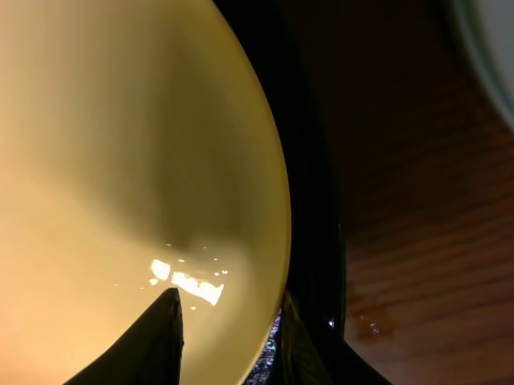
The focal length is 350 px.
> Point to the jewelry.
Can't see any jewelry
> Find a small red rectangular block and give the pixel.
Not visible
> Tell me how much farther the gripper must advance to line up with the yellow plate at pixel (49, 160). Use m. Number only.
0.036
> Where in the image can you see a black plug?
Not in frame
